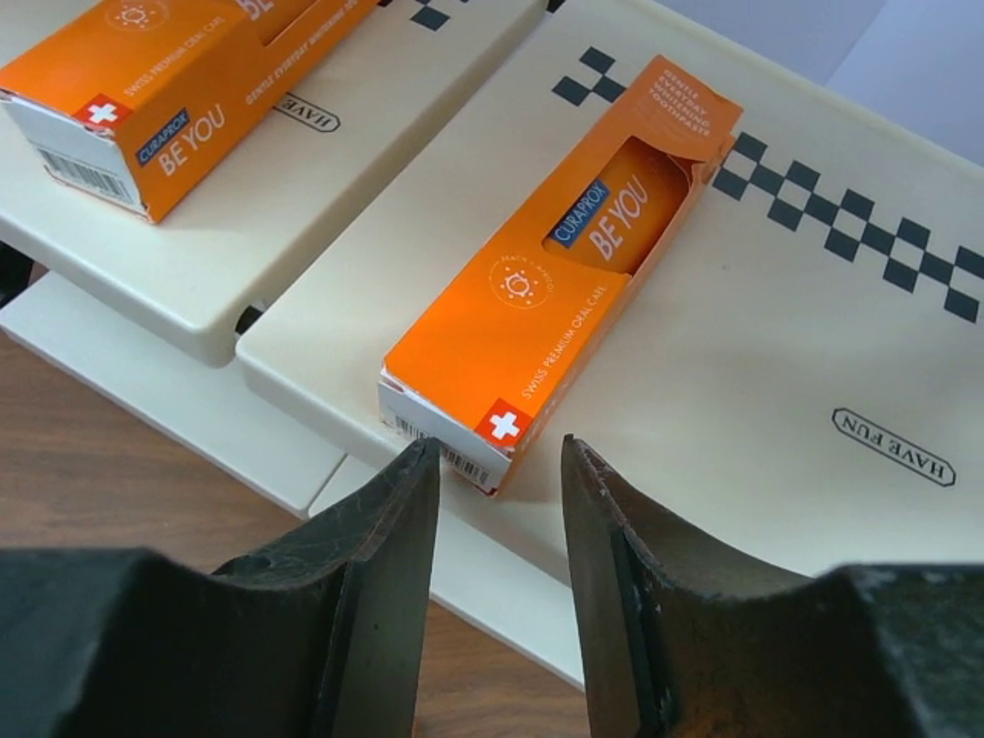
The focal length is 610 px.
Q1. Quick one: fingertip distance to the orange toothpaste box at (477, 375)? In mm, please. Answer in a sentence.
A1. The separation between the fingertips and the orange toothpaste box at (477, 375) measures 22 mm.

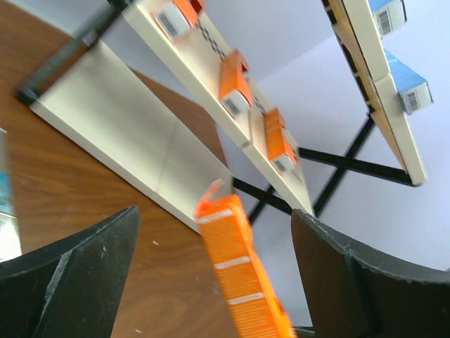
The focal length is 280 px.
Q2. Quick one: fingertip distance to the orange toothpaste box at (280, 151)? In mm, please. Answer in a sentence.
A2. The separation between the fingertips and the orange toothpaste box at (280, 151) measures 318 mm.

